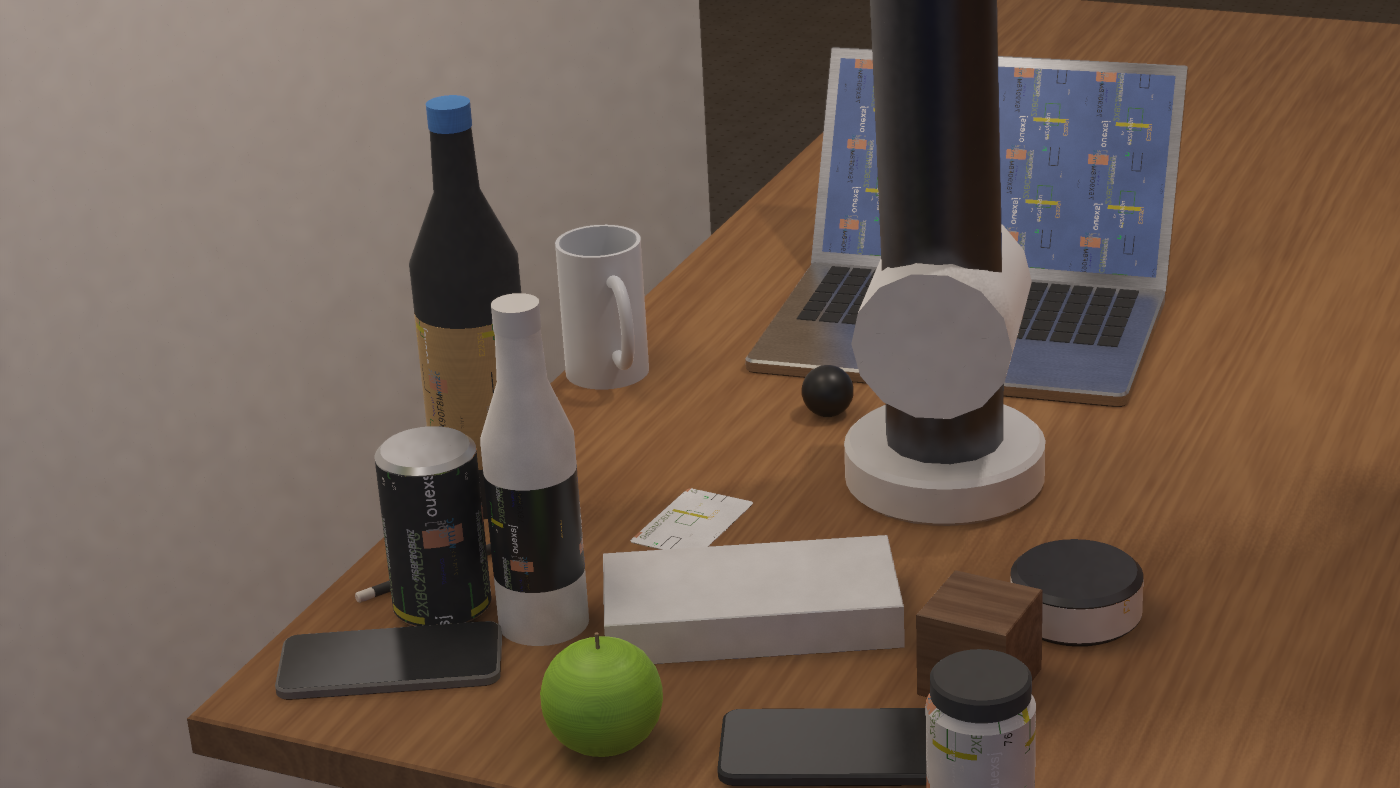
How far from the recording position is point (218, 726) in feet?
5.000

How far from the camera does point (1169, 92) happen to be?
6.618ft

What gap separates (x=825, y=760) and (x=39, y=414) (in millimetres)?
794

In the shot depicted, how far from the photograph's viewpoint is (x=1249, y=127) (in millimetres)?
2383

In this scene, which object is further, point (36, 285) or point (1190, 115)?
point (1190, 115)

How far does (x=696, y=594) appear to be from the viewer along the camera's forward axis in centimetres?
157.2

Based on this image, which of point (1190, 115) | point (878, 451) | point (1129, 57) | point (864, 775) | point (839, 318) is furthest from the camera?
point (1129, 57)

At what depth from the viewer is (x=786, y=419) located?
1.862m

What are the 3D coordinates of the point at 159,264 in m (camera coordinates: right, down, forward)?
(-0.454, -0.109, 2.043)

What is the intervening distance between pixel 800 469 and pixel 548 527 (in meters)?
0.295

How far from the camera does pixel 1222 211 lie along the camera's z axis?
7.195ft

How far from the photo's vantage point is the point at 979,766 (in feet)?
4.405

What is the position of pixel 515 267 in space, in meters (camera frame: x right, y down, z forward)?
(-0.128, -0.088, 1.688)

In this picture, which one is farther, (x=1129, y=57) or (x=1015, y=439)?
(x=1129, y=57)

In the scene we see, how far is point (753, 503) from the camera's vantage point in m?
1.745

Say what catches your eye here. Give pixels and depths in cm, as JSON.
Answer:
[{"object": "bottle", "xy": [531, 488], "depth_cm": 153.5}, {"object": "box", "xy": [755, 599], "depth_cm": 156.3}]

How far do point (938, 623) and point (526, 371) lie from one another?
29.8 cm

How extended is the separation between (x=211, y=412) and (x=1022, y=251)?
30.99 inches
